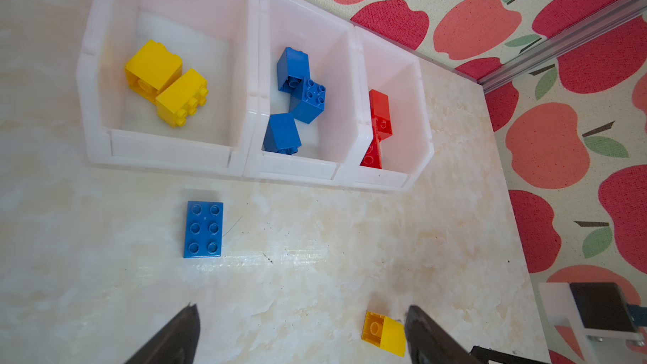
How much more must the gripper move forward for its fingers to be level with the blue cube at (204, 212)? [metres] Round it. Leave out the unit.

0.13

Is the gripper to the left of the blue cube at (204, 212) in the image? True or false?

False

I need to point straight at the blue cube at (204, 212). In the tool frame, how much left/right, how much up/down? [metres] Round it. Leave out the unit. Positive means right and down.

(-0.09, 0.04)

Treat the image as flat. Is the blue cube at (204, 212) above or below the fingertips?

Above

